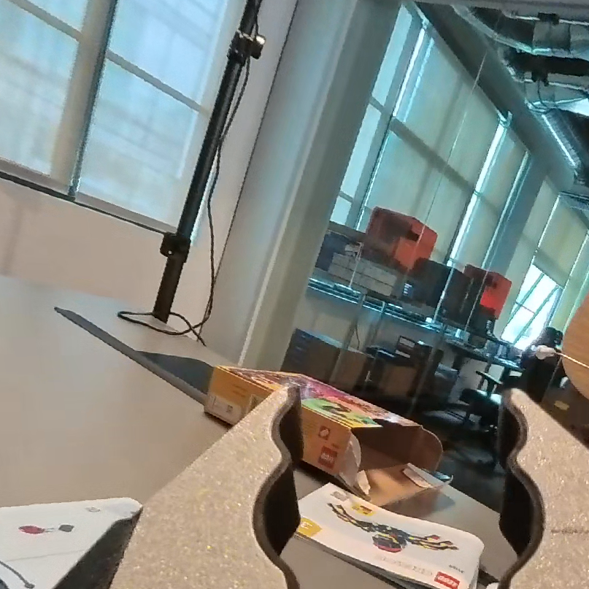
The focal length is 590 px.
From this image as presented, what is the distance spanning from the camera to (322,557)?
1.104 ft

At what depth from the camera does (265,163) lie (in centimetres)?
390.1

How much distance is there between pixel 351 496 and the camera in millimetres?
441

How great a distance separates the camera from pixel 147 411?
513 mm

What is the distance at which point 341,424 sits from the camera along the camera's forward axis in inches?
18.47

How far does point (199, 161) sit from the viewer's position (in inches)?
39.80

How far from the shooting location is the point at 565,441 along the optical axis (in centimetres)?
10.1

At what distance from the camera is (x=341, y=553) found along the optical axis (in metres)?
0.342
